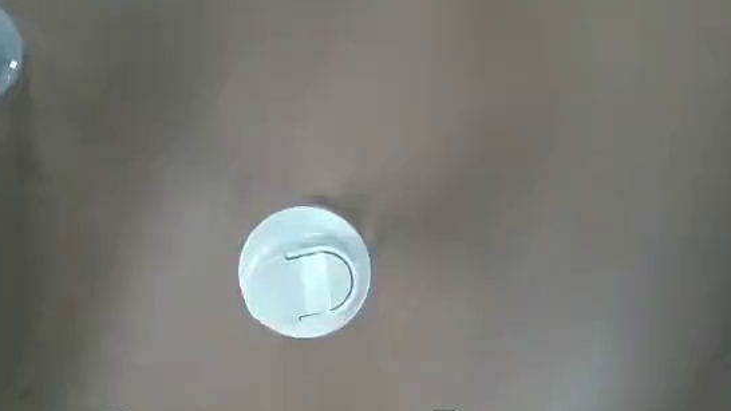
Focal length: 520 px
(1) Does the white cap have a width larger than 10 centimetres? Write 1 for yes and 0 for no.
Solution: 0
